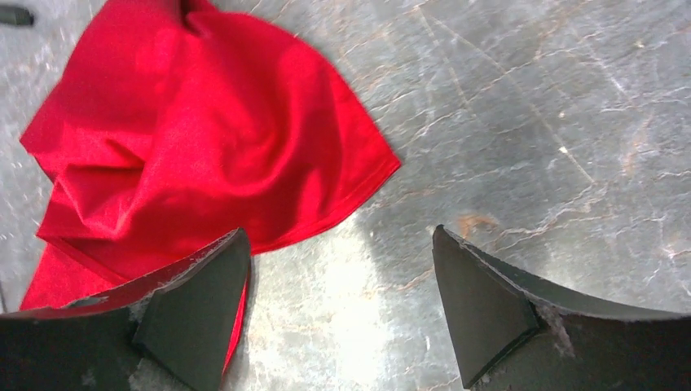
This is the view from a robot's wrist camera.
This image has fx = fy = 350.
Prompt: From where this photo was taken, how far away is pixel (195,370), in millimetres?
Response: 95

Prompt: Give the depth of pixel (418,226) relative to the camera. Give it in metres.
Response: 0.190

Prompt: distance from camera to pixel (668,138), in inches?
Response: 5.8

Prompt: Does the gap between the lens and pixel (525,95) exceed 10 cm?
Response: Yes.

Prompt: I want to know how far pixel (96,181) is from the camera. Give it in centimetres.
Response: 25.1

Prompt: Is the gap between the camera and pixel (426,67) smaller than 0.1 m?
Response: No.

